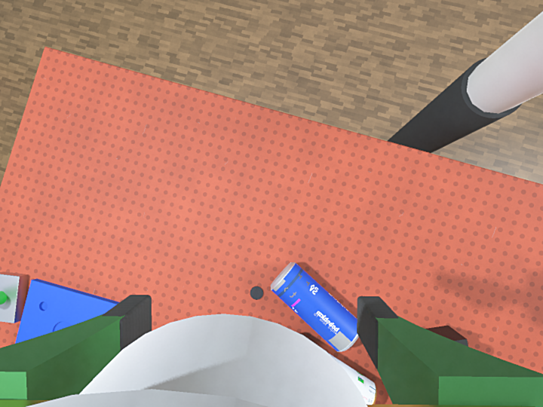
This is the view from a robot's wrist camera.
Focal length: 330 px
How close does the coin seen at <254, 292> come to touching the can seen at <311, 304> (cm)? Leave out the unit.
2.3

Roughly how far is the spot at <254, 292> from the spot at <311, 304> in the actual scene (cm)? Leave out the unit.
9.9

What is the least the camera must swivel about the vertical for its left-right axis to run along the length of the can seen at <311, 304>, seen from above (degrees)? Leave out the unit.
42

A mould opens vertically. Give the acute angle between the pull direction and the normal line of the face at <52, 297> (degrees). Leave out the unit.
0

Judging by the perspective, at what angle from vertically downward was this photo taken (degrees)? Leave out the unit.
6

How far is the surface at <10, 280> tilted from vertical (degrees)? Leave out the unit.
89

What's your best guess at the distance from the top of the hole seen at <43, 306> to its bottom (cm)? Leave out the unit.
0.5

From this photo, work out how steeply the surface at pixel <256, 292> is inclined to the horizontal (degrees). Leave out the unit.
0

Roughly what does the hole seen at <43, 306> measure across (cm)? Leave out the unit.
1.5

